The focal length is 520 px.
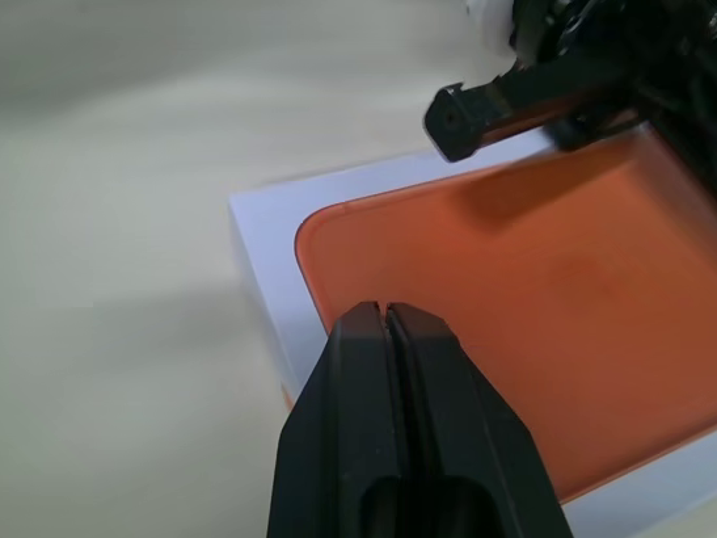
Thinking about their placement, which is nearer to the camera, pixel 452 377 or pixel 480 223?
pixel 452 377

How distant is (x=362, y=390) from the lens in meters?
0.068

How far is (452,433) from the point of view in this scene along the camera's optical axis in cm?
6.3

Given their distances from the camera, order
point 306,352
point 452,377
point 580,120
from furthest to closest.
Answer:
point 580,120 > point 306,352 > point 452,377

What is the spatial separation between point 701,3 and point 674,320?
0.226 feet

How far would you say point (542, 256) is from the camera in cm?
12.4

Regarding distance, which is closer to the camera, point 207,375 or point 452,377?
point 452,377

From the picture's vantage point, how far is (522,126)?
121 mm

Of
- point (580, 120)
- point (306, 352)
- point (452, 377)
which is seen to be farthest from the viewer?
point (580, 120)

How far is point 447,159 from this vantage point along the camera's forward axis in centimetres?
11.5

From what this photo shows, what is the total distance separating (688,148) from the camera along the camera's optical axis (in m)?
0.140

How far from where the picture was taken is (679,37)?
0.120 meters

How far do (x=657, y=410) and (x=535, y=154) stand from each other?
7.0 centimetres

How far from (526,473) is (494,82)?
3.30 inches

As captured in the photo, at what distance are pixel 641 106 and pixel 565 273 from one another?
51mm

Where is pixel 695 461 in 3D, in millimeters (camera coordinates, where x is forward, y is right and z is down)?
(101, 66, 38)

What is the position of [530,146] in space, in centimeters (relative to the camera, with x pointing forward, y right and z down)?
(14.1, 4.6, -3.3)

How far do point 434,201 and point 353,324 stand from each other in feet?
0.178

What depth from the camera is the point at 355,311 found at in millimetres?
91

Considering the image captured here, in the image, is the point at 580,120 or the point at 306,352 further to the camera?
the point at 580,120

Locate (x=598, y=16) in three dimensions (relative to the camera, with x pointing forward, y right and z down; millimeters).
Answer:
(125, 56, -59)

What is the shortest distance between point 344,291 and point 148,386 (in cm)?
5.0

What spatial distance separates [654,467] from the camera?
9.9 centimetres
